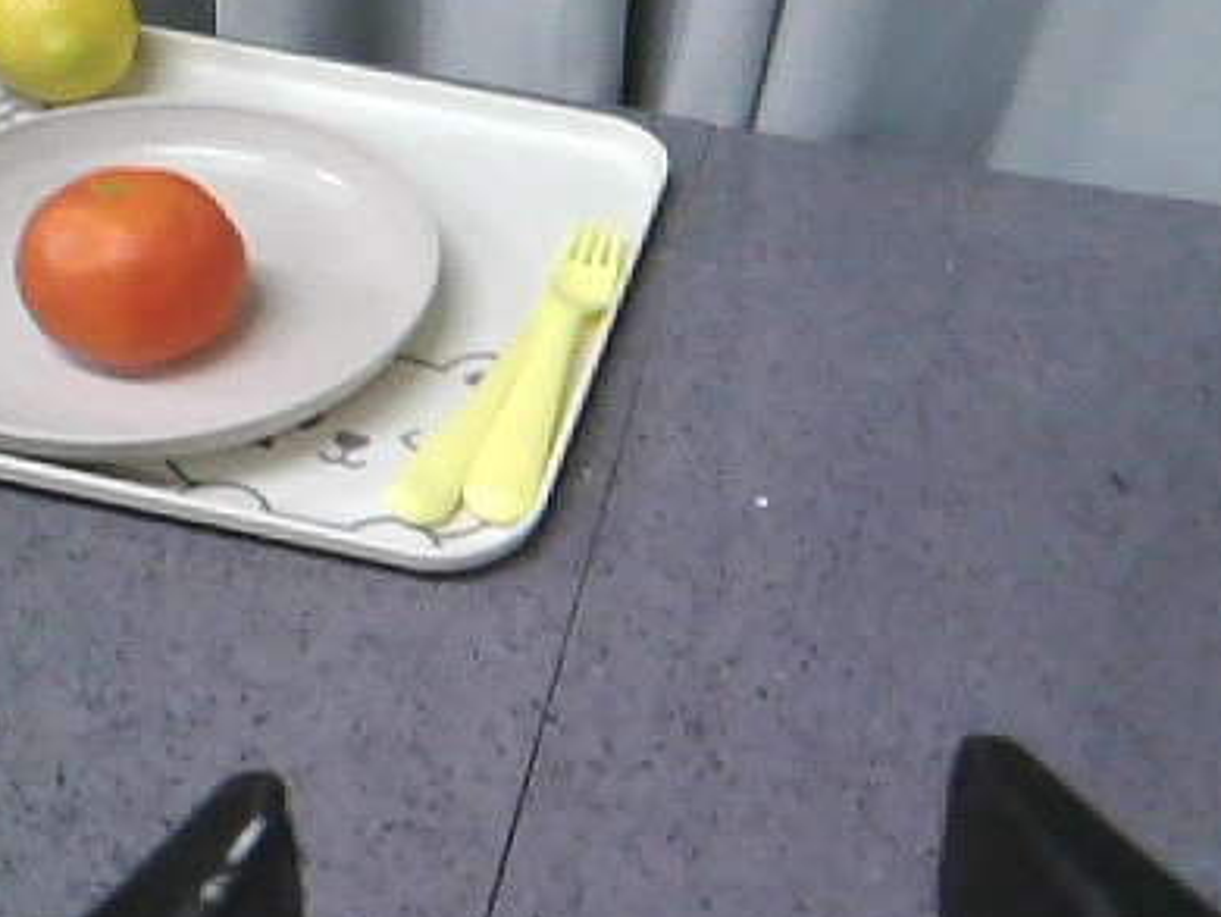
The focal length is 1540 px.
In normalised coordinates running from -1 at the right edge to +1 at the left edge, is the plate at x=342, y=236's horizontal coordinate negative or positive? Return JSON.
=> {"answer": "positive"}
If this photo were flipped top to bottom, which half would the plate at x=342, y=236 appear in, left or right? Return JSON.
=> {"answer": "left"}
